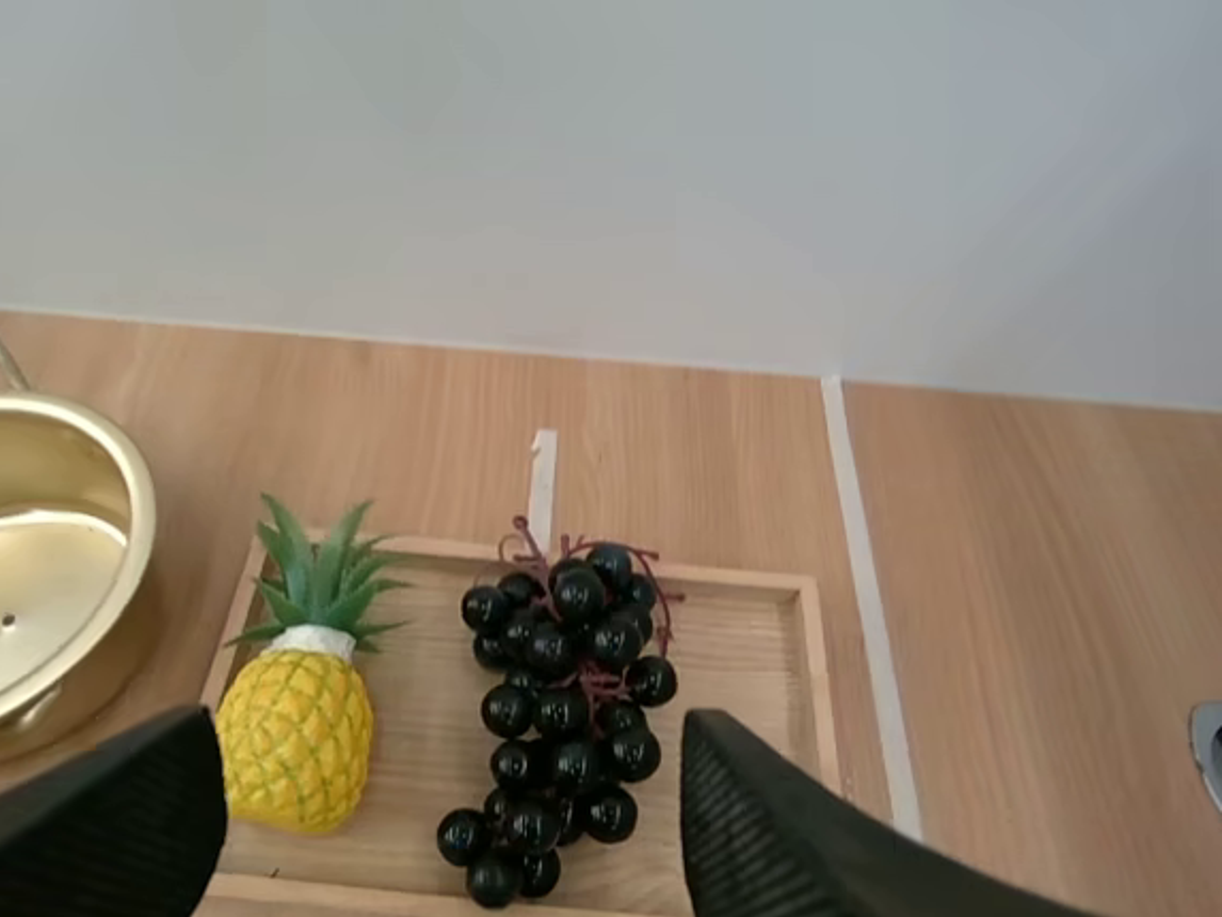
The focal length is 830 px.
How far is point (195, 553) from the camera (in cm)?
40.3
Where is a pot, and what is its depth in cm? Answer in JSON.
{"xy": [7, 506], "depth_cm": 38.7}
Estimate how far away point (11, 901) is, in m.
0.07
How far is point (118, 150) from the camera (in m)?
0.39
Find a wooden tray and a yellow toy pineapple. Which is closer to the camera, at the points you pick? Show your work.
Wooden tray: pixel (745, 651), depth ≈ 37.6 cm
Yellow toy pineapple: pixel (295, 715), depth ≈ 29.2 cm
Comparison: 29.2 < 37.6
Closer: yellow toy pineapple
